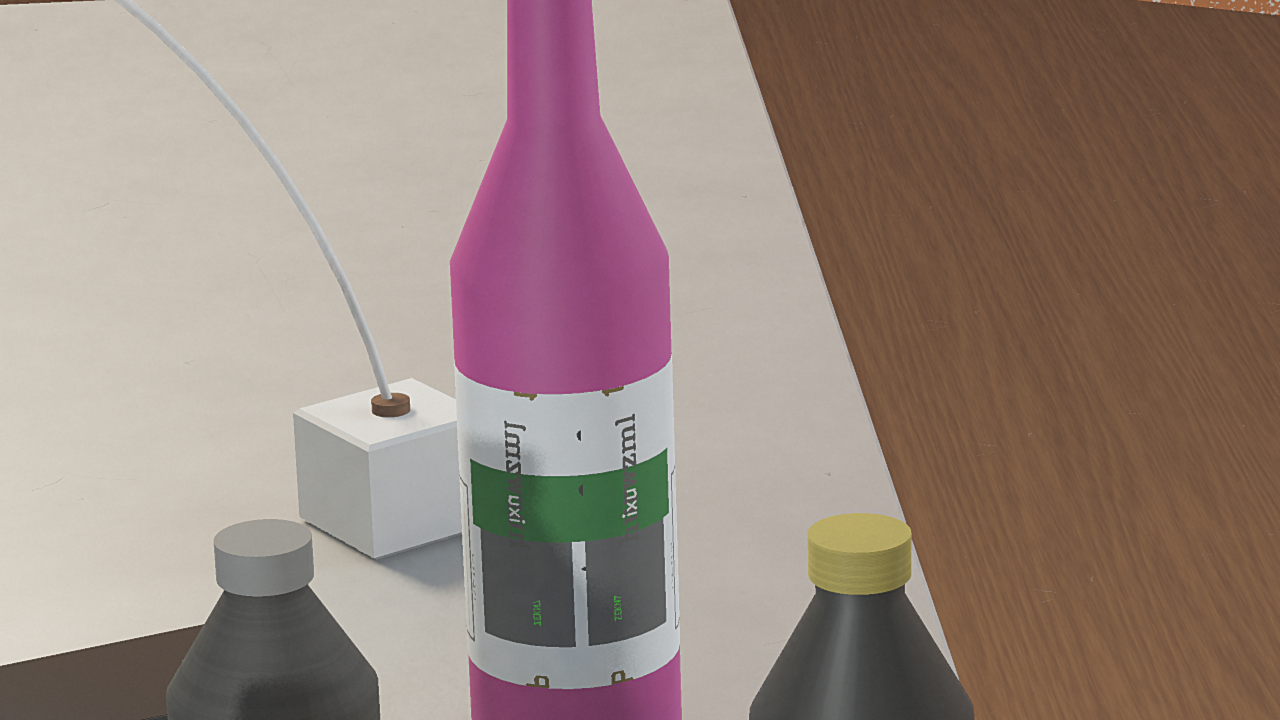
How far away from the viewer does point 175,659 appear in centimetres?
157.5

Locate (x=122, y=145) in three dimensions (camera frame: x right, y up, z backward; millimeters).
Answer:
(-275, 114, -2227)

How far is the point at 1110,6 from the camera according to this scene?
467.4cm

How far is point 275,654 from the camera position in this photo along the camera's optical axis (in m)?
1.267

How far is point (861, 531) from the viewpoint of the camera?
3.963 ft

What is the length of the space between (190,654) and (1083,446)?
7.183 feet

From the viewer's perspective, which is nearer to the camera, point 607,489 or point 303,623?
point 303,623

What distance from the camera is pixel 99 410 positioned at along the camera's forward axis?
6.073ft

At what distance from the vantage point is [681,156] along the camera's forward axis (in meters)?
2.180

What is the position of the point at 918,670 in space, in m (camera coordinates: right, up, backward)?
(0.080, -0.089, -1.205)

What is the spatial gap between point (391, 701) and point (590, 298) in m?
0.216

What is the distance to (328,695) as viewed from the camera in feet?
4.169

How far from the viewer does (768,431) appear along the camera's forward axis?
5.915 ft

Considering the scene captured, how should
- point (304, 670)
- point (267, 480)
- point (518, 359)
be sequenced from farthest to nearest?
1. point (267, 480)
2. point (518, 359)
3. point (304, 670)

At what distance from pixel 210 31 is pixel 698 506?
802mm

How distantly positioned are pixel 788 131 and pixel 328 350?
237.7cm

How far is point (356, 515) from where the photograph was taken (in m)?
1.682

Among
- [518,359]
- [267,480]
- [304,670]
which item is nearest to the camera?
[304,670]

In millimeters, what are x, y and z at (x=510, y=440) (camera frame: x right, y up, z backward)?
(-44, -28, -1436)

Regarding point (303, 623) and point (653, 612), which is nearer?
point (303, 623)

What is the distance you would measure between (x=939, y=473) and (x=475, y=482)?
1.939m

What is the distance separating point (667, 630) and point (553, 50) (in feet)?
0.706

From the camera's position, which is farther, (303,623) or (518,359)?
(518,359)
